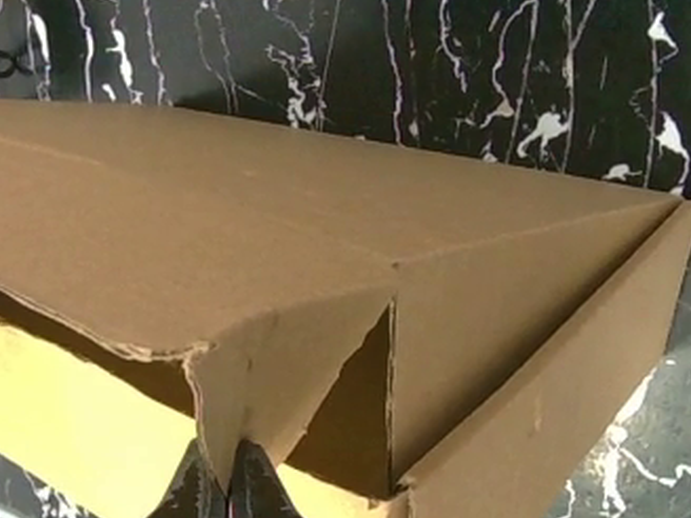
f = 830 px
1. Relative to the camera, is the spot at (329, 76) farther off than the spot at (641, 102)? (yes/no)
Yes
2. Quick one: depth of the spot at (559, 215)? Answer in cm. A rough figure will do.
23
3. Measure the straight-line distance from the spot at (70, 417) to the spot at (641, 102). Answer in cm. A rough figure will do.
21
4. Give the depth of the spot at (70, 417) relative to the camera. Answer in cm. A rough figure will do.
20
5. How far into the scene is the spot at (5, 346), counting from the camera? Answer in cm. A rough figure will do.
21
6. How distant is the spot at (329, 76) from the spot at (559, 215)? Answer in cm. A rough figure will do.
17
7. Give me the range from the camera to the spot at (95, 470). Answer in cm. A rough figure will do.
20
